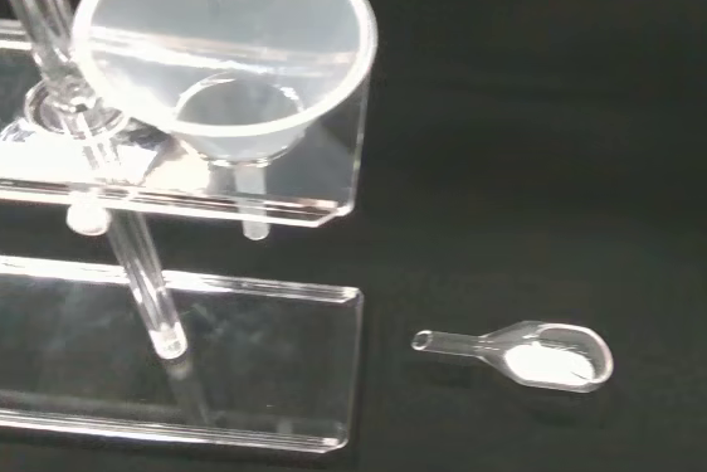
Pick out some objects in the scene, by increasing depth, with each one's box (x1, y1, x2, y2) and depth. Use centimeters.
- white powder: [504, 342, 595, 386], 41.8 cm
- clear glass scoop: [413, 321, 613, 393], 42.0 cm

